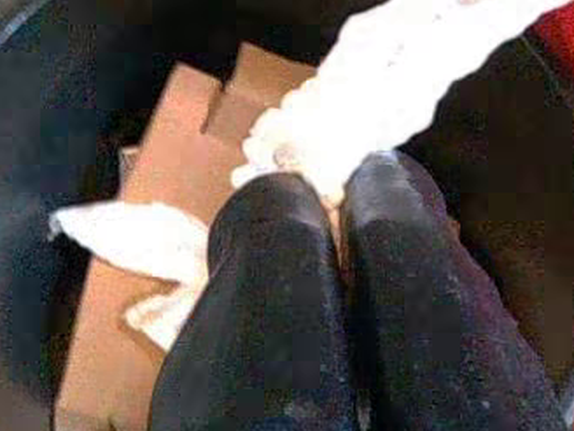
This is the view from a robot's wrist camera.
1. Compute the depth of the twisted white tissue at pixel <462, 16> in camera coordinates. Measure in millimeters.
104 mm, roughly.
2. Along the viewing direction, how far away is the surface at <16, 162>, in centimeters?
The surface at <16, 162> sits about 37.0 cm away.
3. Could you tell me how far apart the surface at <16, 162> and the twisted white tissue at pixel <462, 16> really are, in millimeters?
I'd say 314 mm.
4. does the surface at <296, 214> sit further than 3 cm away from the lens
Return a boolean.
true
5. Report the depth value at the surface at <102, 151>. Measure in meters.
It's 0.423 m away.
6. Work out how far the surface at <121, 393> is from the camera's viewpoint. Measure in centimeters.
Its depth is about 38.1 cm.
